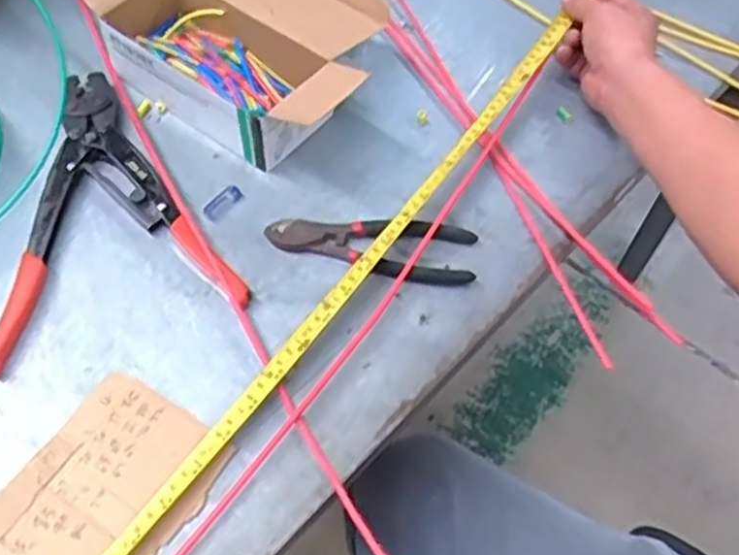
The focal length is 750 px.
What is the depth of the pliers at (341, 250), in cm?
57.6
